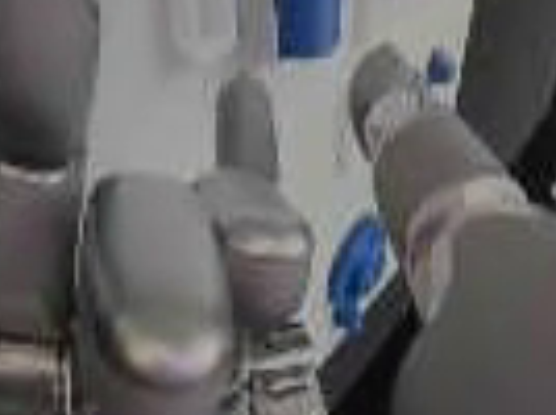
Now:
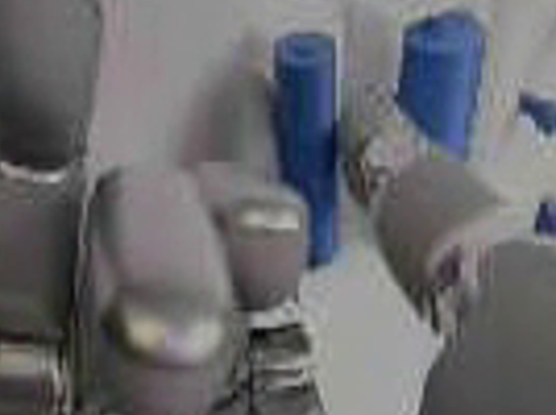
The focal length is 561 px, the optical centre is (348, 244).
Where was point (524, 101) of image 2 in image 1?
out of view
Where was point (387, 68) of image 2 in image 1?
out of view
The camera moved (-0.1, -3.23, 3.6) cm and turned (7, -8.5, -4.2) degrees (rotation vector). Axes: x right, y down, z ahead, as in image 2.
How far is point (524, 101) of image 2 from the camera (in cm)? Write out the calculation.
Same point in image 1: out of view, so can't triangulate
Estimated depth ≈ 24.0 cm
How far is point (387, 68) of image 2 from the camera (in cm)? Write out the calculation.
Same point in image 1: out of view, so can't triangulate
Estimated depth ≈ 17.1 cm
